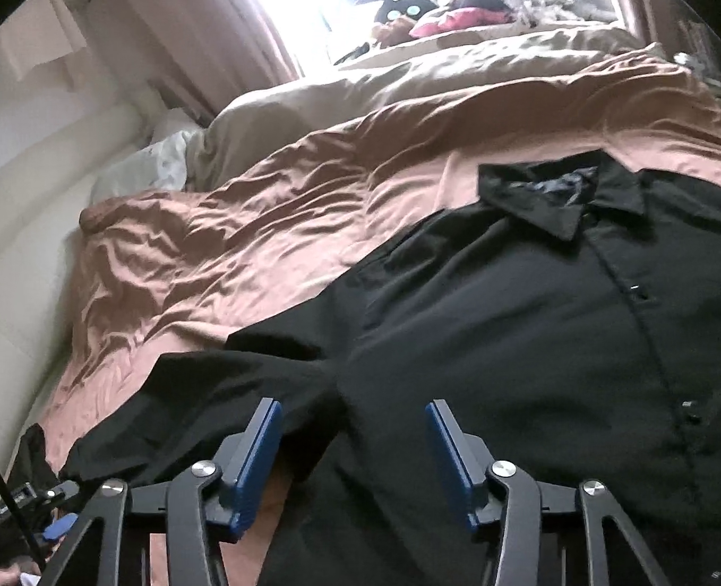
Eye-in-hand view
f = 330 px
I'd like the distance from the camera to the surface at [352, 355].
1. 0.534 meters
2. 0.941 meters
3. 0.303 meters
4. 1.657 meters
3
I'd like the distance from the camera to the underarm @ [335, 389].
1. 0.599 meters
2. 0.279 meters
2
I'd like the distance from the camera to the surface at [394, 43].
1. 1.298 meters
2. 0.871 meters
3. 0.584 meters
1
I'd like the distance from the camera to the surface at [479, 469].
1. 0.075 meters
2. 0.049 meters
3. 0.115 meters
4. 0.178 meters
1
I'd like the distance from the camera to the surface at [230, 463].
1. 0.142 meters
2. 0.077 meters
2
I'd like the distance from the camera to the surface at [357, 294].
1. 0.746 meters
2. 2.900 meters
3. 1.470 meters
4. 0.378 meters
4
